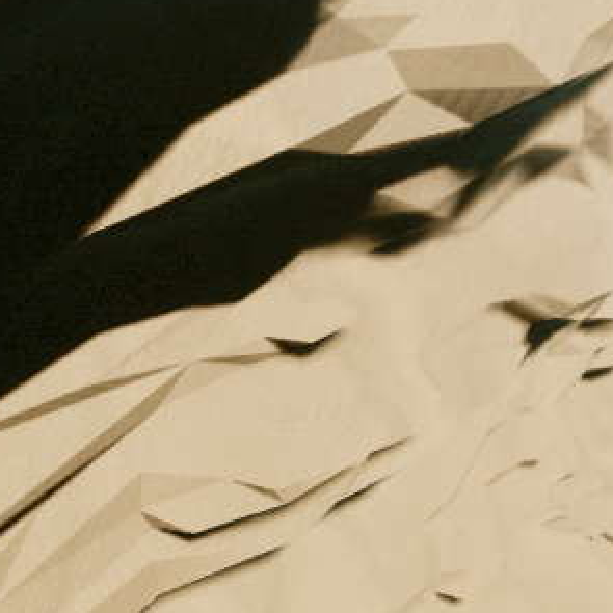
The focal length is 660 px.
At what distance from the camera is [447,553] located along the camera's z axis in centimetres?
1029

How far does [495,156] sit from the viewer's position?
5.28 meters

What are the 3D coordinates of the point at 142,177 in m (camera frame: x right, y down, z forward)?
(-0.74, -0.61, 3.15)

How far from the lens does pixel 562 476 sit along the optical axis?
11.7 meters

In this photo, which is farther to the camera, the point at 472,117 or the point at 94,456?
the point at 94,456

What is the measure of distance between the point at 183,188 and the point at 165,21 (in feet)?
3.11

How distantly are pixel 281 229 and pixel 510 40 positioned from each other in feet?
7.03

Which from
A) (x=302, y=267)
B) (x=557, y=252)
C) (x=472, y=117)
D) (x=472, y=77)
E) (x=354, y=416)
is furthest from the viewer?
(x=557, y=252)

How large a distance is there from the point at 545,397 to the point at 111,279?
340 inches

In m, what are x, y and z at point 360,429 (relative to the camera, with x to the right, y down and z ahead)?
(0.50, 1.00, 6.03)

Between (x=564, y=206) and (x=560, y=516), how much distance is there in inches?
301

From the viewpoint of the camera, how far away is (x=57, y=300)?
4014 mm

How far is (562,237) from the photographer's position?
6642mm

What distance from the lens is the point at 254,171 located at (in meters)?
3.53

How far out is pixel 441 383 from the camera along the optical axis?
6.62 metres

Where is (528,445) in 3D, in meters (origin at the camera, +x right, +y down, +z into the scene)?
(3.57, 2.14, 10.79)

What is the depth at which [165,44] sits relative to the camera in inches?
102

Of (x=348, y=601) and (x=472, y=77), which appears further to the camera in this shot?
(x=348, y=601)

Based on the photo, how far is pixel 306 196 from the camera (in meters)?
4.80

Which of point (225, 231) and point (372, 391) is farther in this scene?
point (372, 391)

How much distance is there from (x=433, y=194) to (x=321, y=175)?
116cm

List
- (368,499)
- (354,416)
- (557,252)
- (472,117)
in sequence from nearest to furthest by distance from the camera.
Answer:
(472,117) → (354,416) → (557,252) → (368,499)

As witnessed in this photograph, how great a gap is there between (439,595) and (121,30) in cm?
1068
